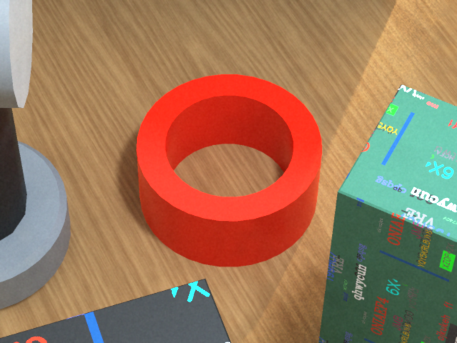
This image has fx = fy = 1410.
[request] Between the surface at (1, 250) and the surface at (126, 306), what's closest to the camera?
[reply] the surface at (126, 306)
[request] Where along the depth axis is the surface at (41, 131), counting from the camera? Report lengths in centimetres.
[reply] around 89.6 cm
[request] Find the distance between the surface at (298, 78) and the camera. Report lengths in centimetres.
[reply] around 92.5 cm
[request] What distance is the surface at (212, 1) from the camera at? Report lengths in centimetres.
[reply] around 96.6 cm
